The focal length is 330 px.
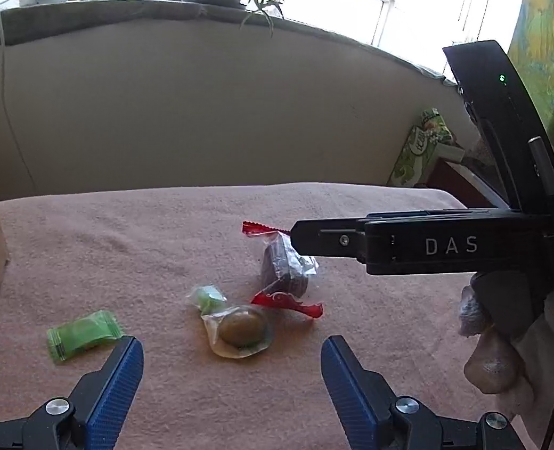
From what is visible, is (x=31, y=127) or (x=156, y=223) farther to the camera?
(x=31, y=127)

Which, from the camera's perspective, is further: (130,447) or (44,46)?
(44,46)

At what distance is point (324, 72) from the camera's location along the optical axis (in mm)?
749

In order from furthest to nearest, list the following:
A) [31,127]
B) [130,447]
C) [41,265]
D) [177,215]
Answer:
1. [31,127]
2. [177,215]
3. [41,265]
4. [130,447]

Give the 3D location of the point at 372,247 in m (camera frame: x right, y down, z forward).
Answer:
(0.033, 0.007, 0.111)

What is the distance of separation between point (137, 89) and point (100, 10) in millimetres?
193

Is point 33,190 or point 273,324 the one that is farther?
point 33,190

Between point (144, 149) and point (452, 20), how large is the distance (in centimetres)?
211.9

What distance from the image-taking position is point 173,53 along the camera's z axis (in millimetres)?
581

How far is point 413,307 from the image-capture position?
26.5cm

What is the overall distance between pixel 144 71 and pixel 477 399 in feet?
2.375

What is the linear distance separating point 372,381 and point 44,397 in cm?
16.6

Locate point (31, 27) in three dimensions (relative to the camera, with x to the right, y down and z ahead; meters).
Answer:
(-0.447, -0.402, 0.412)

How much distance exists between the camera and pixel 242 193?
1.110 feet

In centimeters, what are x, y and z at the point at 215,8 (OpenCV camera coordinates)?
(-10.8, -44.8, 55.9)

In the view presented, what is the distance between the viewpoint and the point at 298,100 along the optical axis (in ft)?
2.521

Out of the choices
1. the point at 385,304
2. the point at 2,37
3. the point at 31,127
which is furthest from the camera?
the point at 31,127

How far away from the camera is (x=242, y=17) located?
0.592m

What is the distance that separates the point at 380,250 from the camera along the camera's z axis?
11.0cm

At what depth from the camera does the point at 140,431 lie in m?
0.133

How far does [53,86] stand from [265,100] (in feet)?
1.541

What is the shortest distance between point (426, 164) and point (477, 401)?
2.934ft

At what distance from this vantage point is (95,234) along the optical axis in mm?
235
